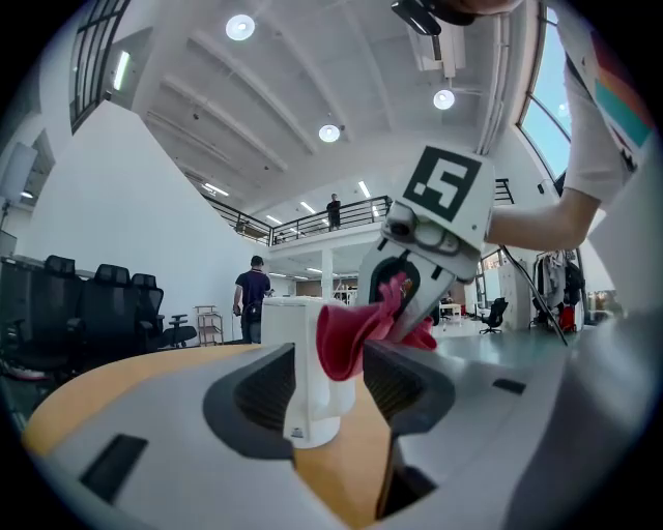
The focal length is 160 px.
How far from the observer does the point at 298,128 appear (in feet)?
12.882

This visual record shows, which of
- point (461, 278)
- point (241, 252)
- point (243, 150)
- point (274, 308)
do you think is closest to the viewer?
point (461, 278)

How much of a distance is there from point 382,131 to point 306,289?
293.76 inches

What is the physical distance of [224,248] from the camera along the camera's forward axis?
275.3 centimetres

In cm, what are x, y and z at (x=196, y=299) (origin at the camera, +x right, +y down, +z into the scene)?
(-223.0, 57.1, 211.0)

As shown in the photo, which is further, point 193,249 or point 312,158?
point 312,158

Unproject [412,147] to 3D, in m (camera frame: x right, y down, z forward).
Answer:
(2.519, -3.619, 3.793)

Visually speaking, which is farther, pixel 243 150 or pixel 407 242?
pixel 243 150

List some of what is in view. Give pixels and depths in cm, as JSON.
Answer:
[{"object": "kettle", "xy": [311, 373], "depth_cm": 20.8}, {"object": "cloth", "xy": [357, 335], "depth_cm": 12.1}]

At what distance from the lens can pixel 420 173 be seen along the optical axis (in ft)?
0.374

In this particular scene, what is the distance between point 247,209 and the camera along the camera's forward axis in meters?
6.747

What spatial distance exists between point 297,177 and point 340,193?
1.757 meters

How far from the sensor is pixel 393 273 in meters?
0.173

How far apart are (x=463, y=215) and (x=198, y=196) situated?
3505 mm

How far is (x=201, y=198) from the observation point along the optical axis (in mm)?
2274

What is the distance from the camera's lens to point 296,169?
17.767ft

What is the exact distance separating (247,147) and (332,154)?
302.0 cm

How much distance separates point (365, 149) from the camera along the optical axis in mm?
4363
